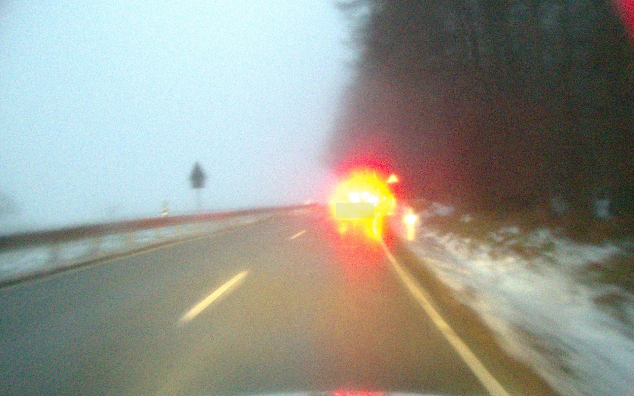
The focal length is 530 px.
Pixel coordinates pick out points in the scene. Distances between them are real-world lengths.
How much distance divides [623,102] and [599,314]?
4.42 m

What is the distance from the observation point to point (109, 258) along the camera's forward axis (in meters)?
12.4

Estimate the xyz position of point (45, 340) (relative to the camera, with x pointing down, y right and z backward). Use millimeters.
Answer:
(1433, -2867, -5519)

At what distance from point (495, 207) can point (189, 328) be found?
1529 centimetres

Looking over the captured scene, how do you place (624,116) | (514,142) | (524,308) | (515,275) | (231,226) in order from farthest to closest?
(231,226) → (514,142) → (515,275) → (624,116) → (524,308)

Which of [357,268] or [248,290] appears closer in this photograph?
[248,290]

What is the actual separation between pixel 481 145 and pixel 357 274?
1105cm

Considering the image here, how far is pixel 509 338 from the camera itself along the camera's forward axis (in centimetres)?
576

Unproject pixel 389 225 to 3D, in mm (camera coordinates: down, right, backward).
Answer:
(1179, 2720, -21608)

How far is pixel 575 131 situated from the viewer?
39.1 feet

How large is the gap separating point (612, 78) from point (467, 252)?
21.7ft

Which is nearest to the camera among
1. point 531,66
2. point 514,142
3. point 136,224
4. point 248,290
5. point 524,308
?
point 524,308

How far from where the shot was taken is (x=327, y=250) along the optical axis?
14183mm

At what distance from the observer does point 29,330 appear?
583cm

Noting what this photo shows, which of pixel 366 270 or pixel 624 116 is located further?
pixel 366 270

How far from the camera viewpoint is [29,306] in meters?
7.12

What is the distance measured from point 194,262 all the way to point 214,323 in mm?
5735

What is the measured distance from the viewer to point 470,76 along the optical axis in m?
19.6

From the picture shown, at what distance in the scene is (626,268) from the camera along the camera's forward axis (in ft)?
27.7

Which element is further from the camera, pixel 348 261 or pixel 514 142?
pixel 514 142

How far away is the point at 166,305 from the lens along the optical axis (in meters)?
7.23

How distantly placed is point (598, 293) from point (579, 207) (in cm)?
536

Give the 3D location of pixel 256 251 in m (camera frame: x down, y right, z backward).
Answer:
(1.41, -1.71, -13.84)
